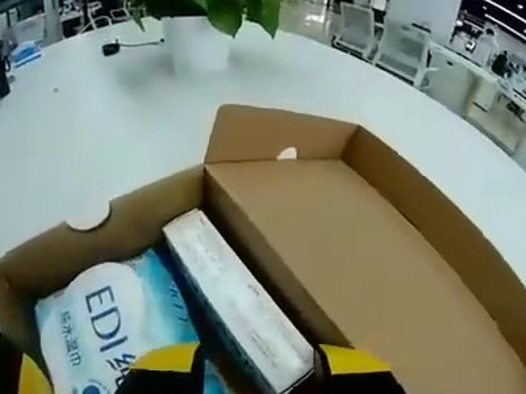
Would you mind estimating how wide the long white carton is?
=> approx. 2.9 cm
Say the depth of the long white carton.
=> approx. 12.6 cm
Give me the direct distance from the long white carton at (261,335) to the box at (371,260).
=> approx. 7.5 cm
